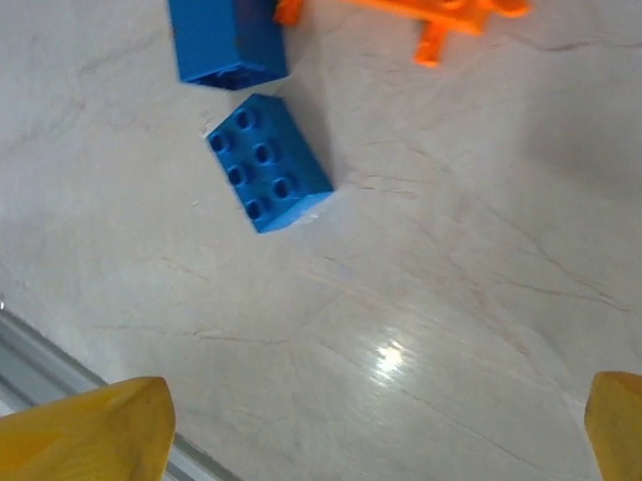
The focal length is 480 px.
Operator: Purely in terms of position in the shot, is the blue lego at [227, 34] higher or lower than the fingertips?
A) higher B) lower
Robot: A
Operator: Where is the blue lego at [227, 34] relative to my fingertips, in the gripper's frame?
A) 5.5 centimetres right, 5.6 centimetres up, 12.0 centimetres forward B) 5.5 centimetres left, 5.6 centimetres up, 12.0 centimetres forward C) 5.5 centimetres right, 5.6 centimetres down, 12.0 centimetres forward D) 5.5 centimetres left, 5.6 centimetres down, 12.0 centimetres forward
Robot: B
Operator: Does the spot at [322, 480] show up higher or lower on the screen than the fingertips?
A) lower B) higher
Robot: A
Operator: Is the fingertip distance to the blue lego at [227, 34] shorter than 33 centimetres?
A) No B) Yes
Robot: B
